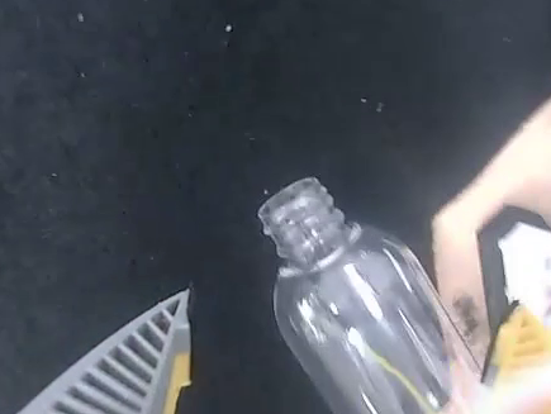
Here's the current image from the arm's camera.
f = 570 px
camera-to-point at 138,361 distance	104 mm
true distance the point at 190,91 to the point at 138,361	89 mm
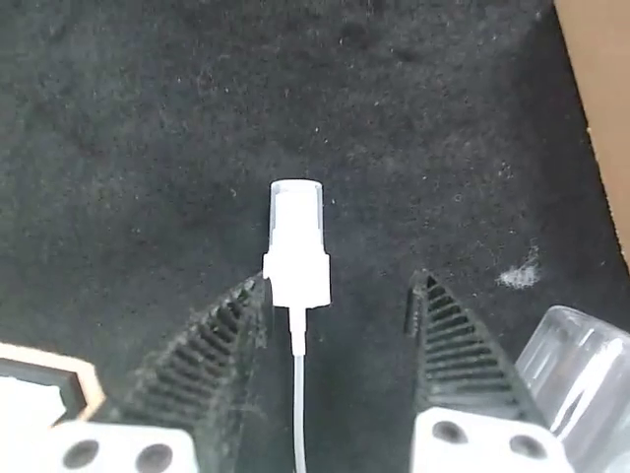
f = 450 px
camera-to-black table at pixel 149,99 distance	164 mm
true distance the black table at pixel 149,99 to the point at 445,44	112 mm
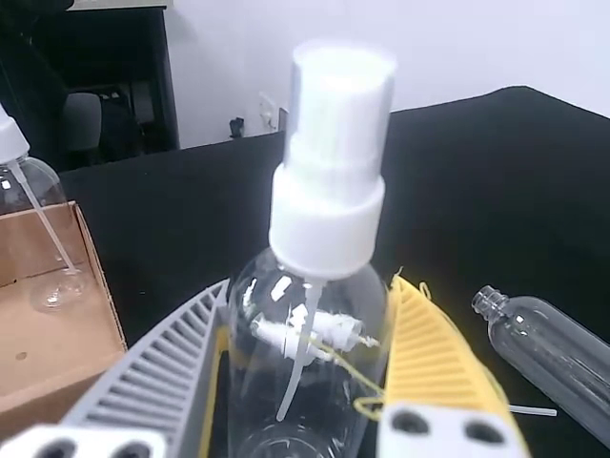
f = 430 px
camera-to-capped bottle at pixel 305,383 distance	104 mm
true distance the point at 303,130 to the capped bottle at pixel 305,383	60 mm
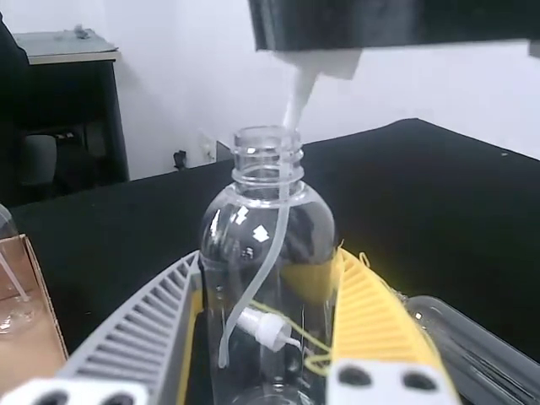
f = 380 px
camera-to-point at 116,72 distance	1633 mm
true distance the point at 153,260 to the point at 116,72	1483 mm
